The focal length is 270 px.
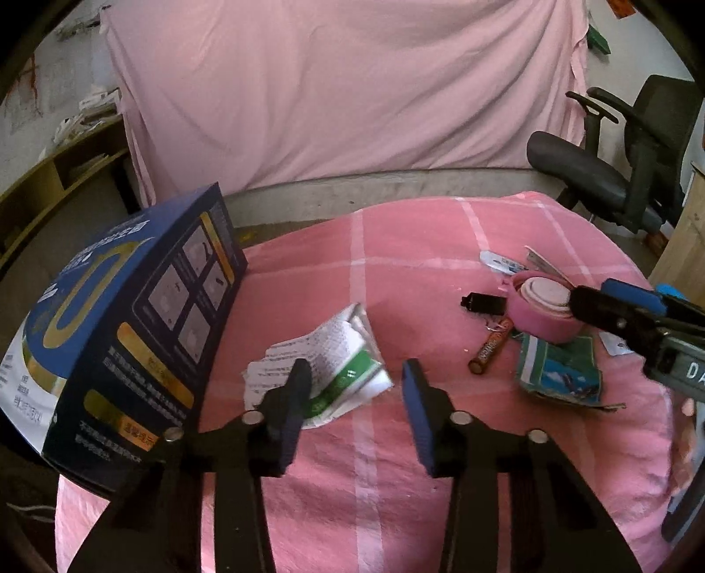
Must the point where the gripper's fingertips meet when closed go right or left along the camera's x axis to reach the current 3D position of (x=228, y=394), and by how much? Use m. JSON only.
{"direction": "left", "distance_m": 0.061}

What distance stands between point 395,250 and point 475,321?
7.9cm

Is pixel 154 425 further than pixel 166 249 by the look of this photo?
No

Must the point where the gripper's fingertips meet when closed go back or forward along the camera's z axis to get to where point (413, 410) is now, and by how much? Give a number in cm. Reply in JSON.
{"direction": "back", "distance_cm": 4.1}

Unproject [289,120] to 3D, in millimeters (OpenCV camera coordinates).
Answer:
(-220, -610, 768)

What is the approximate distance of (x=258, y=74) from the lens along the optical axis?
628mm

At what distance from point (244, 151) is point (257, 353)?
0.958m

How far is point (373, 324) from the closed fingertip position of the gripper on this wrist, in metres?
0.026

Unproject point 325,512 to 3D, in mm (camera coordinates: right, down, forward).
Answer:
(-11, 82, 78)

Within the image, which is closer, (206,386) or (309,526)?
(309,526)

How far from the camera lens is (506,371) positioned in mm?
116

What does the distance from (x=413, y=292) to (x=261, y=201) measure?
3.466 ft

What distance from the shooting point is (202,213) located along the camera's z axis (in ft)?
0.440

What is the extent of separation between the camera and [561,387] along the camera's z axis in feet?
0.334

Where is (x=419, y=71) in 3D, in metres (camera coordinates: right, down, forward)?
(0.220, -0.751, 0.646)

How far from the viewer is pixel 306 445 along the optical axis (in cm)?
9.9

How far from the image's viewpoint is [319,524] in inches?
2.94

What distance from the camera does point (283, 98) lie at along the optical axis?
0.706 metres

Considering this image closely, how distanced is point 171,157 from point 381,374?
1121mm

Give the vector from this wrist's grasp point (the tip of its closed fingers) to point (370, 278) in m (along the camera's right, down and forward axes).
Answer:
(0.011, -0.046, 0.038)

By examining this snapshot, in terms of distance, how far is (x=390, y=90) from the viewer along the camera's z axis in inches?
27.72

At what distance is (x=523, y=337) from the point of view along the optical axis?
119mm

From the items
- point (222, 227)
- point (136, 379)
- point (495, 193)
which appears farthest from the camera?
point (495, 193)

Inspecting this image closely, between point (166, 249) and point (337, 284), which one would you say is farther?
point (337, 284)

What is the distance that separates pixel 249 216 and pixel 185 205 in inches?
42.45

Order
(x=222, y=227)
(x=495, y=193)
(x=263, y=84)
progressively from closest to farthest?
(x=222, y=227) < (x=263, y=84) < (x=495, y=193)

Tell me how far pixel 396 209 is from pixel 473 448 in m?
0.210
